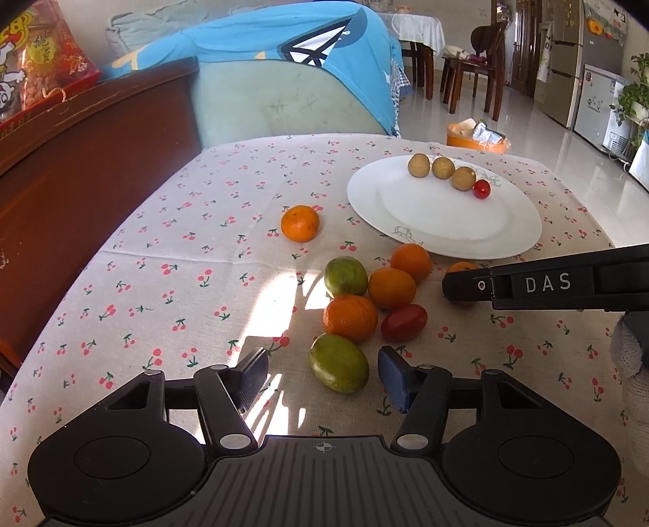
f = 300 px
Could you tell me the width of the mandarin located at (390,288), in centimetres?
Looks like 3.2 cm.

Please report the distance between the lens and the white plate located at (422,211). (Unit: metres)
Roughly 0.276 m.

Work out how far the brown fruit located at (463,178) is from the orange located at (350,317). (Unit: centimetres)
roughly 22.1 cm

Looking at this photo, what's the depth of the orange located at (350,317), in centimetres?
It's 17.2 cm away.

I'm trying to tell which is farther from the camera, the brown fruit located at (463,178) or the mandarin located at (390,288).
Probably the brown fruit.

